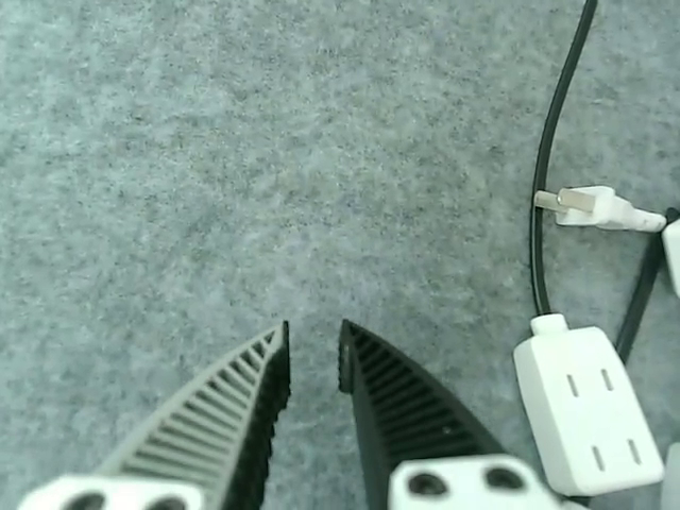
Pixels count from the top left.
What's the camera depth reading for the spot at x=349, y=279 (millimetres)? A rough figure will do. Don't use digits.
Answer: one hundred seventy-six millimetres
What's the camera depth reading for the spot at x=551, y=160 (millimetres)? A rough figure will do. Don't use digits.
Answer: two hundred seven millimetres
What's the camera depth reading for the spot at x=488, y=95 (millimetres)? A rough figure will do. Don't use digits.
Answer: two hundred twelve millimetres
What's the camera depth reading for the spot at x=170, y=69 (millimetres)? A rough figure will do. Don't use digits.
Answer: one hundred ninety-one millimetres
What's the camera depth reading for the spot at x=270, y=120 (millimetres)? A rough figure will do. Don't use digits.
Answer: one hundred ninety-one millimetres
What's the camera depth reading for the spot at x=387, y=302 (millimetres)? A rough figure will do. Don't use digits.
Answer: one hundred seventy-six millimetres
